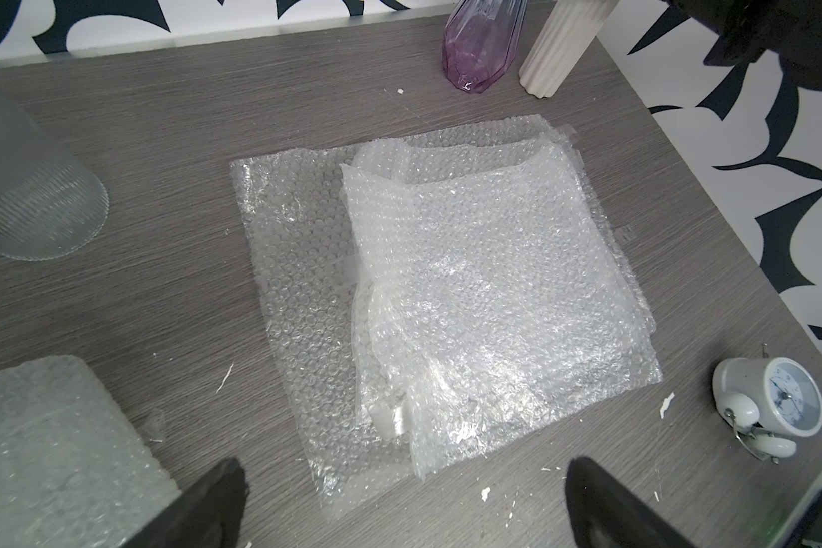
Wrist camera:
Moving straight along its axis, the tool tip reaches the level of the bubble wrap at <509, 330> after 22 cm.
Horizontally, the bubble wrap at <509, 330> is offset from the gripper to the right.
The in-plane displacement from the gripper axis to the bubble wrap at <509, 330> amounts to 11 cm right and 10 cm down.
